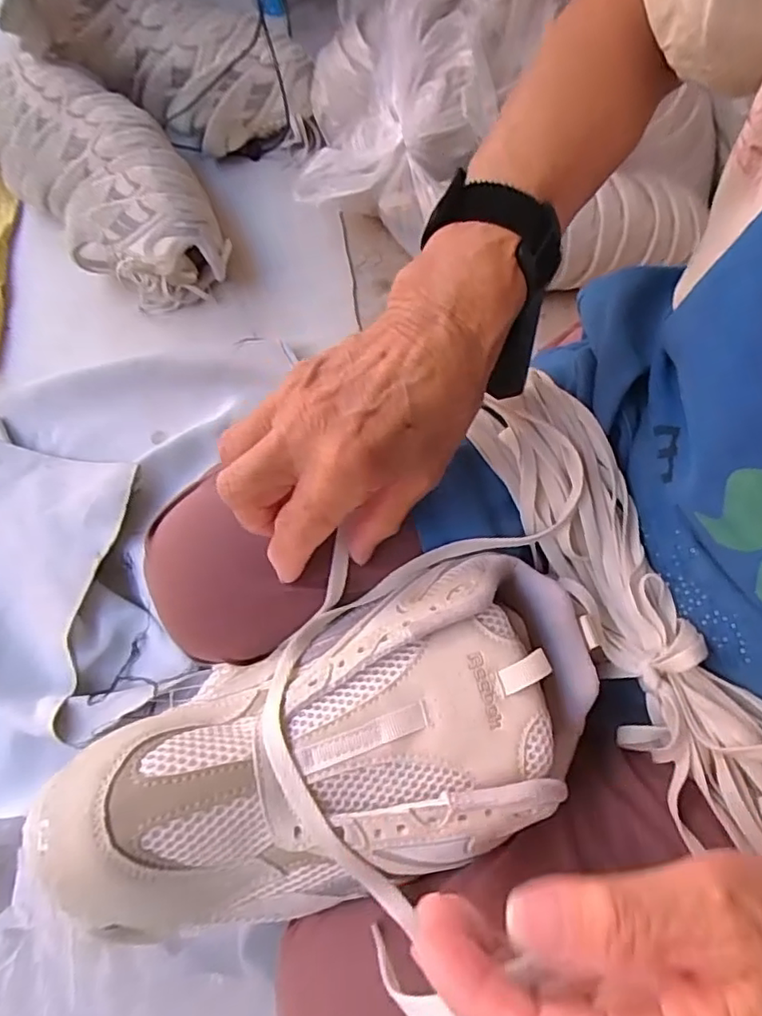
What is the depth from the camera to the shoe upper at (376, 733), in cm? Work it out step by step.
Edges: (62, 911), (583, 633)
Real size parallel to the image plane ≈ 24.8 cm
Size in pixels = √((583 − 62)² + (911 − 633)²) = 591 px
Focal length ≈ 610 px
Depth = focal length × real size ÷ size in pixels = 610 × 24.8 ÷ 591 = 25.6 cm
